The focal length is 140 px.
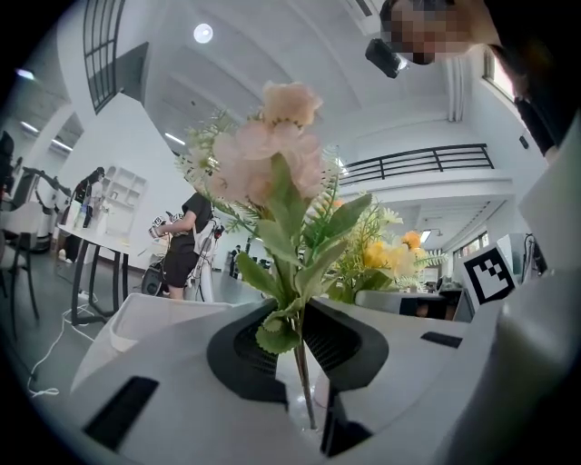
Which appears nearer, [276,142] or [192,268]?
[276,142]

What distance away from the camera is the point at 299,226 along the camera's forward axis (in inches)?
3.91

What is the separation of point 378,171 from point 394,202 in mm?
888

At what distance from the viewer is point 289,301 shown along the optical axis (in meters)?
0.102

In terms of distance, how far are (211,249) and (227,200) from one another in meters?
1.040

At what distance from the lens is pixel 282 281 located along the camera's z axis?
0.334ft

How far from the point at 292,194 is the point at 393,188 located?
9.336 feet

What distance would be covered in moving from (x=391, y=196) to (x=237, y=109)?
17.150 feet

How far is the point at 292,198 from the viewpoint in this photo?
96mm

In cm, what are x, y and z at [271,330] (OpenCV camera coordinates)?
(-1.4, 7.0, 8.5)

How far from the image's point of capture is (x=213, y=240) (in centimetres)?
98.4

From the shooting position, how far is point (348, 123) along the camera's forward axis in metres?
3.416

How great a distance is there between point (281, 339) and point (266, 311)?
2.6cm

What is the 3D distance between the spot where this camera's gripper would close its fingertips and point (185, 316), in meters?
0.372

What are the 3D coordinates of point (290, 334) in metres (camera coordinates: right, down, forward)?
(-0.001, 0.081, 0.092)

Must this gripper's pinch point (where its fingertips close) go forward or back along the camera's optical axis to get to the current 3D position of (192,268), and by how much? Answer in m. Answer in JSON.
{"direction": "forward", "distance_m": 0.775}

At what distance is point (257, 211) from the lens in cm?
9.8

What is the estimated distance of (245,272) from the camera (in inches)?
4.24

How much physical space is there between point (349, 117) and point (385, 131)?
3.975ft

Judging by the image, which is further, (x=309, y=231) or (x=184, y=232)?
(x=184, y=232)

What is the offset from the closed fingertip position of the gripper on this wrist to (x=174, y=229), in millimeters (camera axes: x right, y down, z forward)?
(-809, -69, 664)

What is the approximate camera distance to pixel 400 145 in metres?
2.556

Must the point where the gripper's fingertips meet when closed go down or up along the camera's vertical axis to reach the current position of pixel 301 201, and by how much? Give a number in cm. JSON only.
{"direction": "up", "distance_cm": 7.5}

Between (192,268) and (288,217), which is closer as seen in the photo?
(288,217)

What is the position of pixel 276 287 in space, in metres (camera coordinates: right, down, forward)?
(-0.012, 0.044, 0.104)
